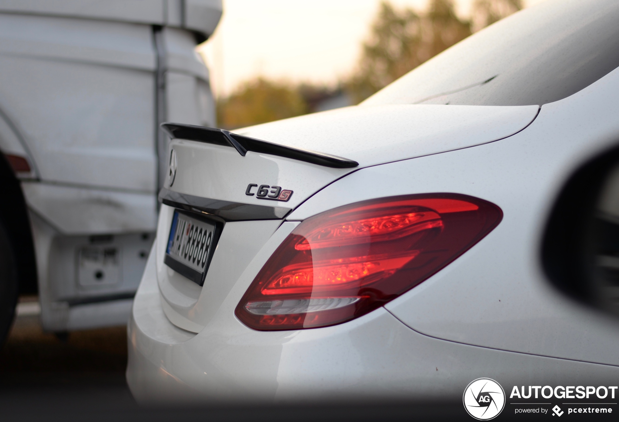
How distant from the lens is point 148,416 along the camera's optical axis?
1031 millimetres

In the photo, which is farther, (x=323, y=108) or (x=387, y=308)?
(x=323, y=108)

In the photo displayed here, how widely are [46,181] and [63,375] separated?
1.16 meters

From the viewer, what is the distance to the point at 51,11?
7.72ft

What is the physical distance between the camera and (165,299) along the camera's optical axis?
161 cm

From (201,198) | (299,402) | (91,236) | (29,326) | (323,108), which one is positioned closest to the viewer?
(299,402)

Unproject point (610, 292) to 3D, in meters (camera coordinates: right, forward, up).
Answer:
(0.64, 1.09, -0.17)

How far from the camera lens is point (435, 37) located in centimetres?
2788

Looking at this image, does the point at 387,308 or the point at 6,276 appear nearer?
the point at 387,308

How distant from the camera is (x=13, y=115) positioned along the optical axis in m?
2.30

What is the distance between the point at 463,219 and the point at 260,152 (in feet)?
1.58

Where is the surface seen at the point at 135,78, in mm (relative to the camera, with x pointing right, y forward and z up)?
(-844, 2510, 644)

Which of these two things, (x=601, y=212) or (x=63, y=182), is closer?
(x=601, y=212)

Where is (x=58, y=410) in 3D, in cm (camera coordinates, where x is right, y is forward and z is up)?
(-52, 107, -42)

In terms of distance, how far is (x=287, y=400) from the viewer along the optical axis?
1040 mm

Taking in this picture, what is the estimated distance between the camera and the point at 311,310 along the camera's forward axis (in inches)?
42.4

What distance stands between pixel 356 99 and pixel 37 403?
133 ft

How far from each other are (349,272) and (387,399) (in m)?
0.26

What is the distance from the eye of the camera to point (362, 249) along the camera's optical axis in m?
1.07

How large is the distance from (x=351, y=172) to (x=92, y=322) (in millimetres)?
1889

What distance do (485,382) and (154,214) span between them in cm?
190

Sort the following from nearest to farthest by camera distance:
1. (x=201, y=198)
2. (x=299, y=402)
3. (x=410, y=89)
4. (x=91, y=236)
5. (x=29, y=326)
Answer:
(x=299, y=402) < (x=201, y=198) < (x=410, y=89) < (x=91, y=236) < (x=29, y=326)

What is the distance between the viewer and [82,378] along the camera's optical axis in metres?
2.78
